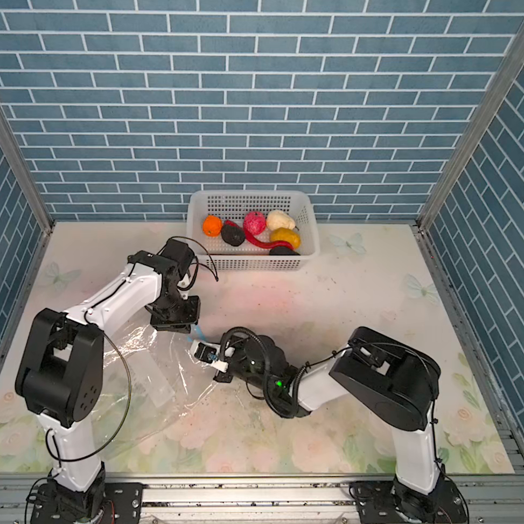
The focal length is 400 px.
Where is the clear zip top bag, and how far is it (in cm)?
(155, 377), 91.0 cm
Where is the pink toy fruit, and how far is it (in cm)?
(254, 222), 115.8 cm
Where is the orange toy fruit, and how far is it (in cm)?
(211, 225), 116.0 cm
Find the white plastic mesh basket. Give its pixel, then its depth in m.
(211, 252), 1.163 m
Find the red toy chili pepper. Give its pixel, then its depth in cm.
(265, 245), 114.9 cm
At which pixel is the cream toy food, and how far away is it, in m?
(276, 219), 1.163 m
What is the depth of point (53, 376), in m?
0.506
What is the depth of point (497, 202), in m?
0.951
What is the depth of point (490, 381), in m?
0.968
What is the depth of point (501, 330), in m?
0.951
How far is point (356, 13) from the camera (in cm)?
81.3
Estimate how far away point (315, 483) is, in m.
0.789
